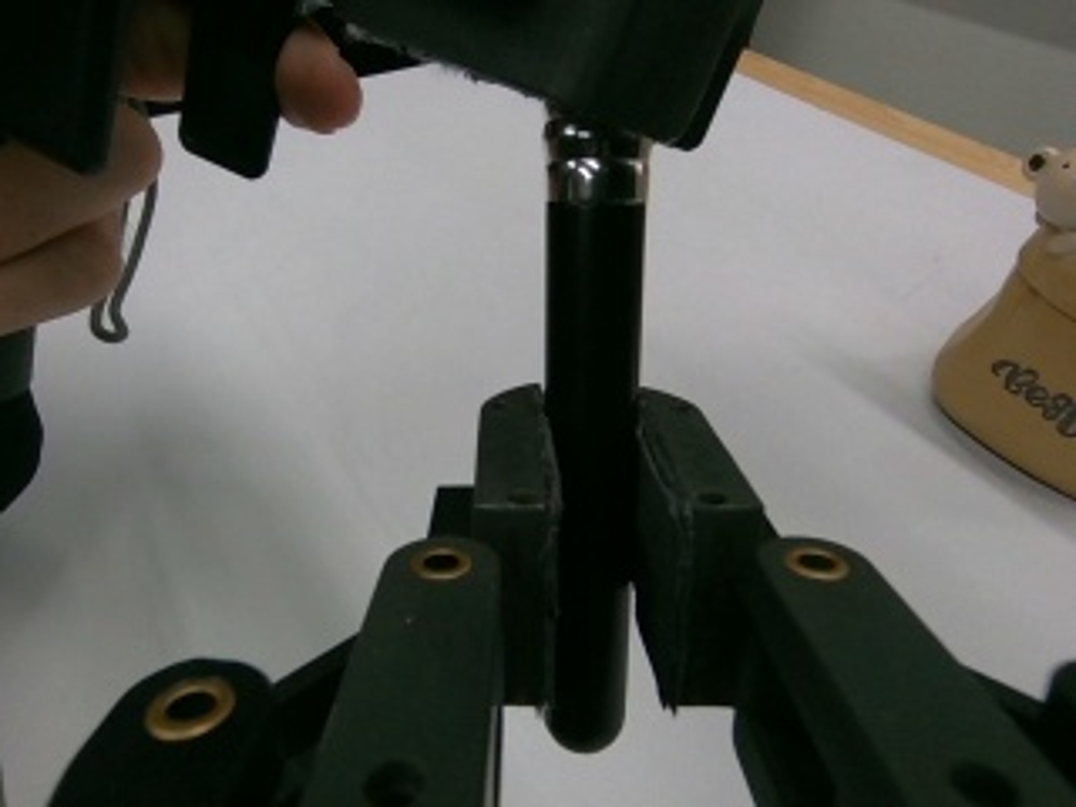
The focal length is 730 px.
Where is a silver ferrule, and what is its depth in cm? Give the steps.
Position in the image: (596, 169)
Edge pixels: (549, 161), (647, 161)
Span in the image = 647 - 549 = 98 px
Real span ≈ 1.0 cm
Distance = focal length × real span / span in the image = 730 × 1.0 / 98 = 7.4 cm
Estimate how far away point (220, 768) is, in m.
0.05
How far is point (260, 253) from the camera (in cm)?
34.1
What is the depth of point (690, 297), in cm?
32.2
